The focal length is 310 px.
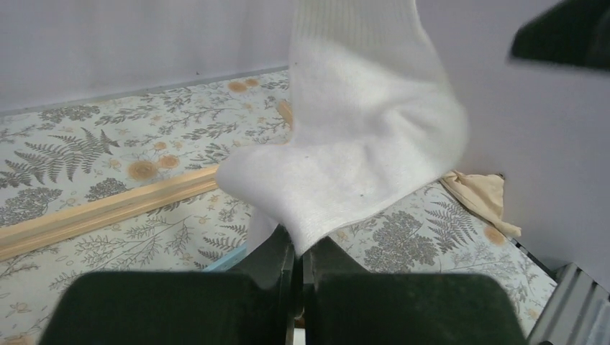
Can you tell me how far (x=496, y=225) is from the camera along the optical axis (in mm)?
589

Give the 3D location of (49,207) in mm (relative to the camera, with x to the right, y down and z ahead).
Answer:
(-329, 40, 391)

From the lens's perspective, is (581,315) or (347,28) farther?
(581,315)

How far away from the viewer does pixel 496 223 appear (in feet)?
1.927

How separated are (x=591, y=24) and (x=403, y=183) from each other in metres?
0.091

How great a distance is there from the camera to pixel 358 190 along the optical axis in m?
0.132

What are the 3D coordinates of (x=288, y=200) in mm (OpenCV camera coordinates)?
(-7, 9, 119)

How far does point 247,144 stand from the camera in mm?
561

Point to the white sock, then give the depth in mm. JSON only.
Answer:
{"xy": [360, 144], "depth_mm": 145}

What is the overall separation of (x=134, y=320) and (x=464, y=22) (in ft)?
2.343

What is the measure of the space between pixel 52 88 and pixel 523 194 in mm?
877

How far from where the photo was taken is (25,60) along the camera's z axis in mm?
458

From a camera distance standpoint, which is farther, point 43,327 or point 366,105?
point 43,327

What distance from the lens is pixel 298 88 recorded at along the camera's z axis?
0.151 metres

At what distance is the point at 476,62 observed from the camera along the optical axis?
59.6cm

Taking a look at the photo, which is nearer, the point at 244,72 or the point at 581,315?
the point at 581,315

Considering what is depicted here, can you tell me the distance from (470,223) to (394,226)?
170mm

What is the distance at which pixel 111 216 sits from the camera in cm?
38.7
